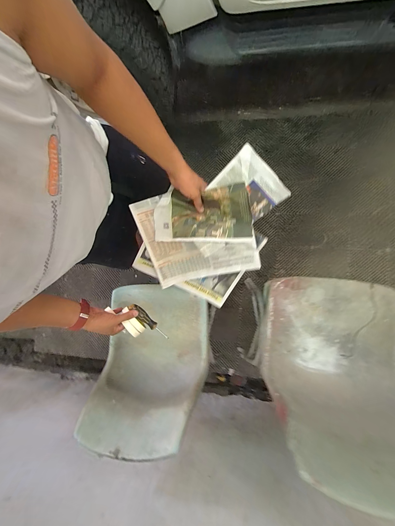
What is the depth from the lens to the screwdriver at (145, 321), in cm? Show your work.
Opposite edges: (133, 304), (167, 339)
Real span parallel to the image plane ≈ 14.6 cm
Apparent span = sqrt((167 - 133)^2 + (339 - 304)^2) = 49 px
Focal length ≈ 220 px
Depth = focal length * real span / apparent span = 220 * 14.6 / 49 = 65.6 cm
